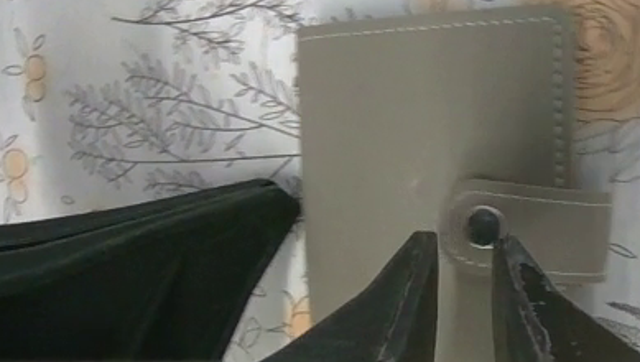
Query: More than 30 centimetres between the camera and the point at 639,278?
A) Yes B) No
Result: B
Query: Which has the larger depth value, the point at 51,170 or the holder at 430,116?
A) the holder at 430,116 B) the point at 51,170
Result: B
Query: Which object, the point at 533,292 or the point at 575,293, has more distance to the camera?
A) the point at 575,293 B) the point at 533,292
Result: A
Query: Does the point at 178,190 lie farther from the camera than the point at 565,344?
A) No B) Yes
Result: B
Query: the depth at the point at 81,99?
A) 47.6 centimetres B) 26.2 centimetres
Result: B
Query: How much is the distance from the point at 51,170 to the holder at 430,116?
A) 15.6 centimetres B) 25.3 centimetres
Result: A
